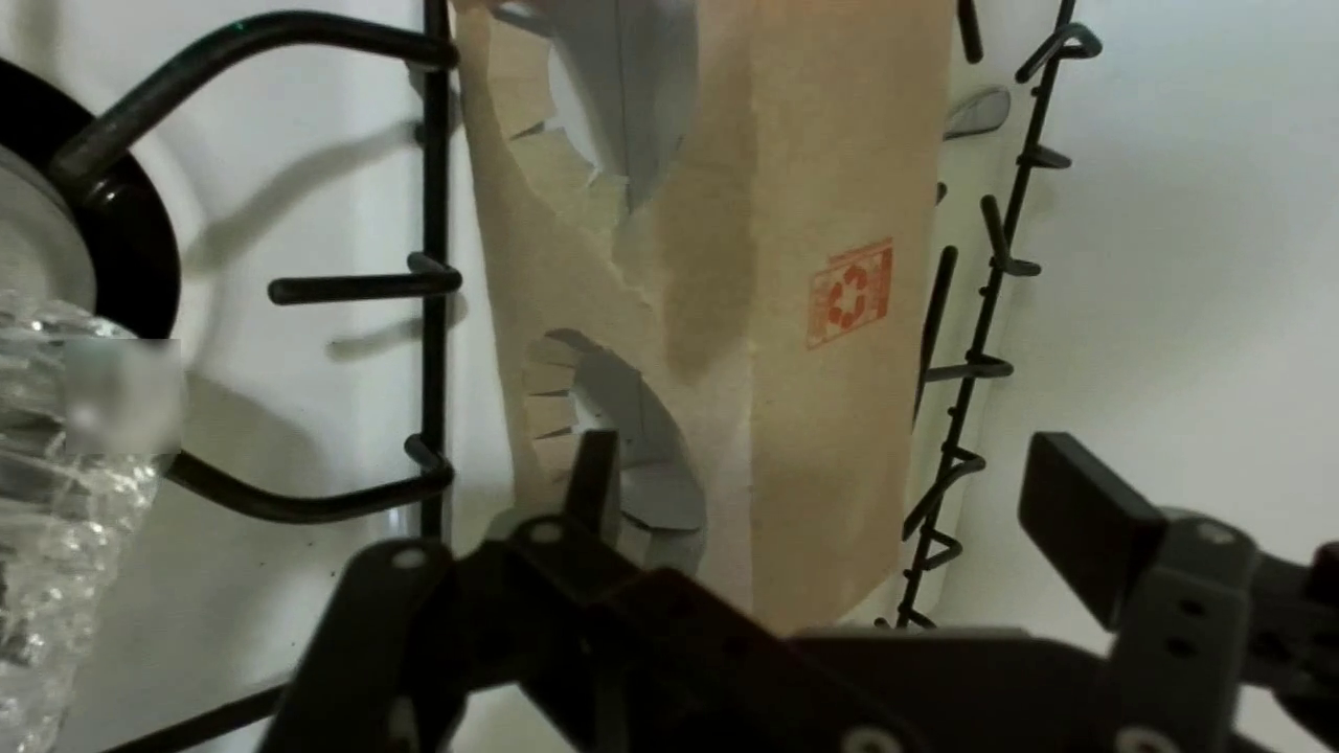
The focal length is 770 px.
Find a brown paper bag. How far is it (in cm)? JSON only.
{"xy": [727, 283], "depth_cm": 16.3}
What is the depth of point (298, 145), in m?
0.198
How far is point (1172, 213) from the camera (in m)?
0.430
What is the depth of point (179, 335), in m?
0.193
